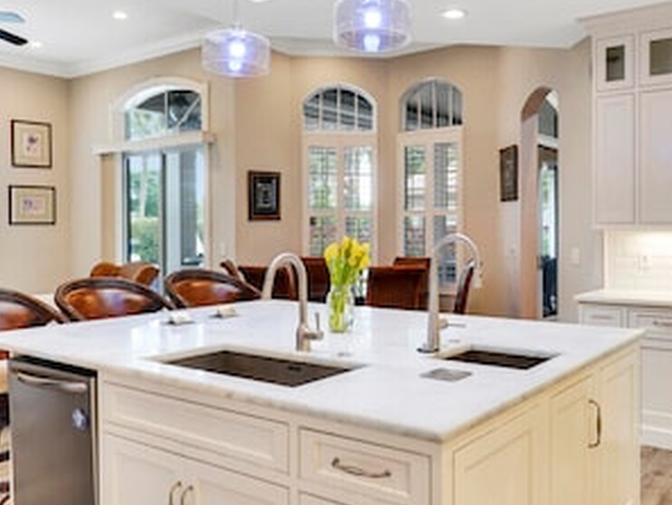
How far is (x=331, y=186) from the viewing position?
7.54 meters

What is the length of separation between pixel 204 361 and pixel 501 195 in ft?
16.1

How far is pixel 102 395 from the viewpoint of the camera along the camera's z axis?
232 cm

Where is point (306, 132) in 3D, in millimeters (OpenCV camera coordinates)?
(-294, -1326, 7446)

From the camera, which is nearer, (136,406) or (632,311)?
(136,406)

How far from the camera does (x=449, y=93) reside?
7242 millimetres

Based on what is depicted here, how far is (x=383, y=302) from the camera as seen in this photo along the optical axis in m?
5.52

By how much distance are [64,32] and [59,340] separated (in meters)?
5.33

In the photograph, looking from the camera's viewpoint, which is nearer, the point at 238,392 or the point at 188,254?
the point at 238,392

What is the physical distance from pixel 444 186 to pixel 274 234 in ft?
6.20

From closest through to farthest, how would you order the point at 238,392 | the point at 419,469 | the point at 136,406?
the point at 419,469
the point at 238,392
the point at 136,406

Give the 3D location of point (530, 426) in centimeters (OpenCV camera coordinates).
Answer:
(56, 49, 187)

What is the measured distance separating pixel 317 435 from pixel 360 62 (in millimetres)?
6243

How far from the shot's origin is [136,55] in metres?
7.67

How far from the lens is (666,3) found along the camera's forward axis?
398 centimetres

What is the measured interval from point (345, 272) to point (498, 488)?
3.77 ft

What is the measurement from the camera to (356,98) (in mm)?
7637

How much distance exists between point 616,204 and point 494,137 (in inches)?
104

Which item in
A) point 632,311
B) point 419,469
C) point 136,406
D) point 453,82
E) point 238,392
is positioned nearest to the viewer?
point 419,469

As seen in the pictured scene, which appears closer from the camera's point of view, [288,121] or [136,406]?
[136,406]

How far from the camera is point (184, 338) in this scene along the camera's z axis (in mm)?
2655

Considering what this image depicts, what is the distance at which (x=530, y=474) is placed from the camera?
6.16 ft

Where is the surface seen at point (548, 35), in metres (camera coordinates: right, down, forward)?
(1.63, -1.66, 4.95)
